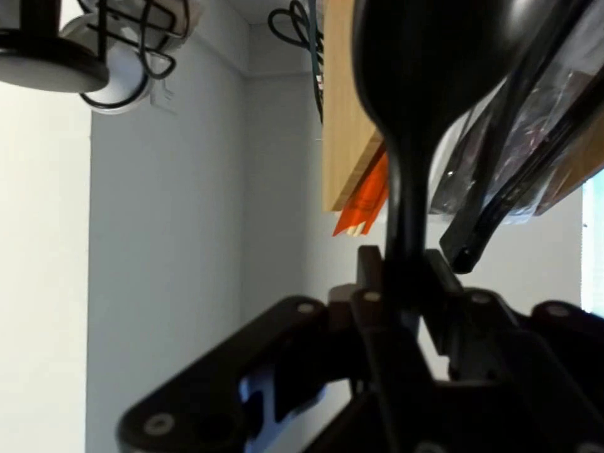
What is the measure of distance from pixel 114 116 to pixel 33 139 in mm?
101

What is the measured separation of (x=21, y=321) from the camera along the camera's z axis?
592 millimetres

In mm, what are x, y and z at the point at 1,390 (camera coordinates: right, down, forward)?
(-381, 209, 597)

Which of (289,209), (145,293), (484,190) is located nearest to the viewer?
(484,190)

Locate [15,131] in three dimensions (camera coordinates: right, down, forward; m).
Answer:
(-0.365, -0.122, 0.600)

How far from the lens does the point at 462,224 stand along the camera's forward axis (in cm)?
33.1

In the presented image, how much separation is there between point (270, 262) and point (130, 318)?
14.55 inches

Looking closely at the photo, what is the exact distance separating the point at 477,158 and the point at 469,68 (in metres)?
0.186

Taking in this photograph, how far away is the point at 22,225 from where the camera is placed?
0.594 metres

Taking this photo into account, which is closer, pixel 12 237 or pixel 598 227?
pixel 12 237

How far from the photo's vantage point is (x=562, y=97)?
0.271 m

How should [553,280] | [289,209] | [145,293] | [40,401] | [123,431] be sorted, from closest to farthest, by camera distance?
[123,431]
[40,401]
[145,293]
[553,280]
[289,209]

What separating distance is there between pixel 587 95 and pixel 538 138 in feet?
0.118

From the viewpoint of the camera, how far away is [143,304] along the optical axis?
2.212ft

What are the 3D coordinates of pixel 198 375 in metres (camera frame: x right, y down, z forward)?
(-0.021, 0.030, 0.095)

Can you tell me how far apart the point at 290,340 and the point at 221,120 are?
0.836 metres

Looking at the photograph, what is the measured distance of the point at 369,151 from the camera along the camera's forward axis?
250 mm

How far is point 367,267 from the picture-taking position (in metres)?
0.148

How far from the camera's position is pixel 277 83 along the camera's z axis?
0.984 m

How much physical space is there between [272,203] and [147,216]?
0.338 metres

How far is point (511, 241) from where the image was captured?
0.860 m

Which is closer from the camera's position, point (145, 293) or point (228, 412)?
point (228, 412)

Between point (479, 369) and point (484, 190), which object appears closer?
point (479, 369)
